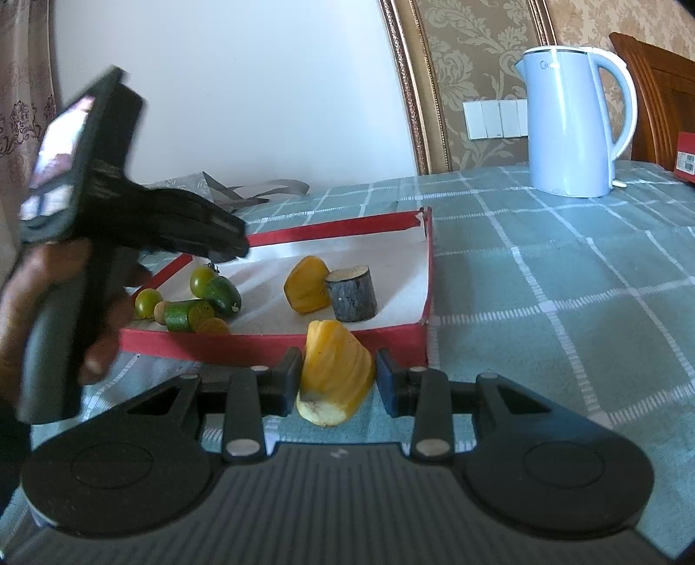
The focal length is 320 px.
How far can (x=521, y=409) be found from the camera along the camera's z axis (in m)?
0.070

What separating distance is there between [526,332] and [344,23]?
813mm

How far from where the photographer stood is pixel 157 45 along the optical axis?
70.4 centimetres

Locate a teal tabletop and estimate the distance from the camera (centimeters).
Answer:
(564, 270), 23.5 centimeters

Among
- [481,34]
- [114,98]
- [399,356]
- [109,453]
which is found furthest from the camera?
[481,34]

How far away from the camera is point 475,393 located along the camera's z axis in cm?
8.2

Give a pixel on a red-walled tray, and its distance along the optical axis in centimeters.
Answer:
(269, 346), 19.8 centimeters

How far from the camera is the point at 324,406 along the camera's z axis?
0.387 feet

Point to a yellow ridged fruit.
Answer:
(306, 289)

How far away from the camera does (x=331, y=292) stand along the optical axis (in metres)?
0.240

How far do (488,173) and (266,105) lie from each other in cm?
58.5

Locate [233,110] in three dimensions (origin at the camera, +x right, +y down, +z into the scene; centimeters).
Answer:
(-28.8, -45.9, 78.7)

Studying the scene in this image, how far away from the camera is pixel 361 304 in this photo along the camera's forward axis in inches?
9.31

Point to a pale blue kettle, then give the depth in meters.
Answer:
(569, 122), 0.344 meters

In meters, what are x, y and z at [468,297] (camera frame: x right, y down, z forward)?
(0.103, 0.017, 0.241)

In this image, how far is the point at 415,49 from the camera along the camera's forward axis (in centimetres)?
57.2

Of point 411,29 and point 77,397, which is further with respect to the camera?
point 411,29

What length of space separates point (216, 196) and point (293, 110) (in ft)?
1.082

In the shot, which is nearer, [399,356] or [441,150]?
[399,356]

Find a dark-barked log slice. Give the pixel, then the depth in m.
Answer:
(352,294), 0.234 m

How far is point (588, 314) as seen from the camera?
0.594 feet

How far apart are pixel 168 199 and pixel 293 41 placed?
0.770 metres
